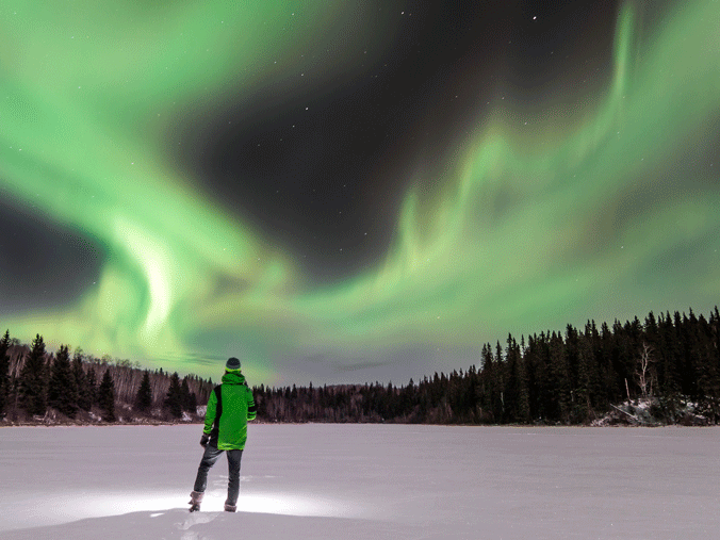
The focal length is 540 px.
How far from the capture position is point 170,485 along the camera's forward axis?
13353mm

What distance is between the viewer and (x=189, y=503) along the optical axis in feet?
32.4

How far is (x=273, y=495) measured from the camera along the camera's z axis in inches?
467

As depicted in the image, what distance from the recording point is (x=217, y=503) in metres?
10.4

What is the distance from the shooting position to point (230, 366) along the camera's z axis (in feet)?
32.6

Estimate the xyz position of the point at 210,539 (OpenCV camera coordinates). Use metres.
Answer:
(-2.03, 3.58, 7.01)

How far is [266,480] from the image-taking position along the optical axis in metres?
15.1

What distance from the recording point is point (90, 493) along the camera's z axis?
442 inches

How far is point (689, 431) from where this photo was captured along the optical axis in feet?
221

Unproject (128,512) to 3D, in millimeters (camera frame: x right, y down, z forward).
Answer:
(-3970, 4112, 8790)

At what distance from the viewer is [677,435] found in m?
56.8
